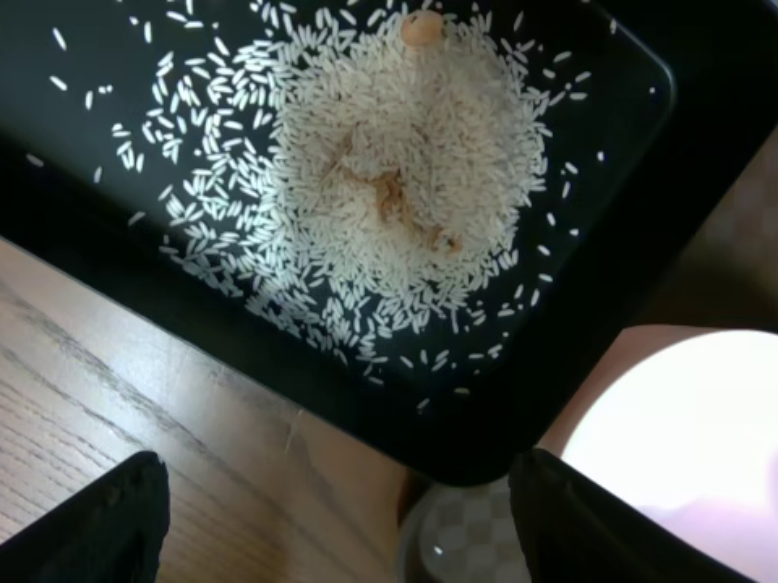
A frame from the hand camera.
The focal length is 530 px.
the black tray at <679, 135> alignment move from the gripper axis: Right 13.2 cm and up 3.8 cm.
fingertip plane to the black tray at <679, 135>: 13.6 cm.
